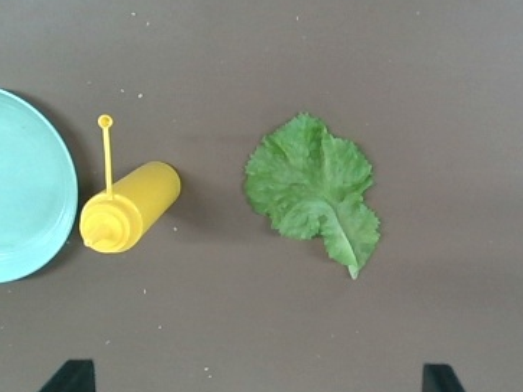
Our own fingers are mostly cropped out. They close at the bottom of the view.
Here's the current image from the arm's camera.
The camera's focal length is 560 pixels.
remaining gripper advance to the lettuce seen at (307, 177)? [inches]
around 15.2 inches
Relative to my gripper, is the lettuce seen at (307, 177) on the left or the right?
right
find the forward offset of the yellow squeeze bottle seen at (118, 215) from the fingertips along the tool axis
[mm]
around 250 millimeters
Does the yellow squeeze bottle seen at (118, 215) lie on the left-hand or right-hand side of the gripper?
left
